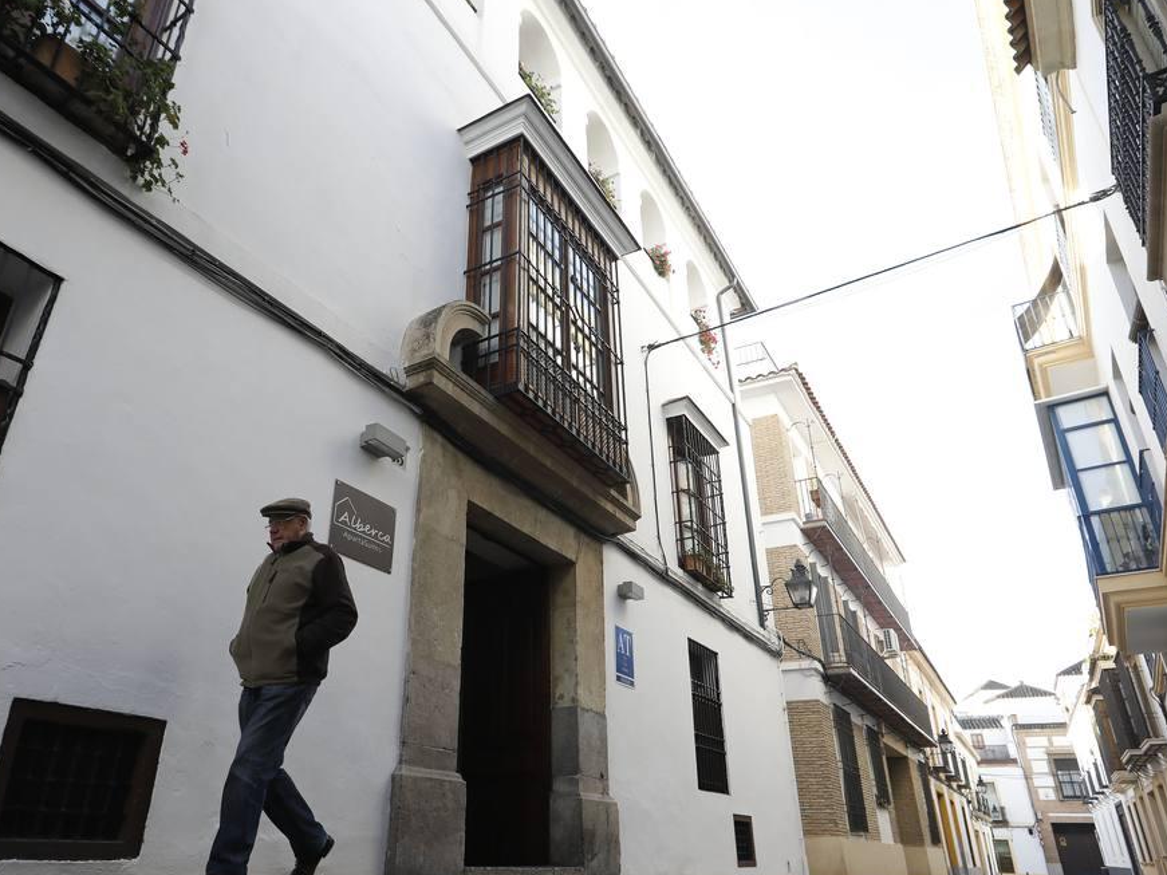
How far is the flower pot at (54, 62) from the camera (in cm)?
405.9
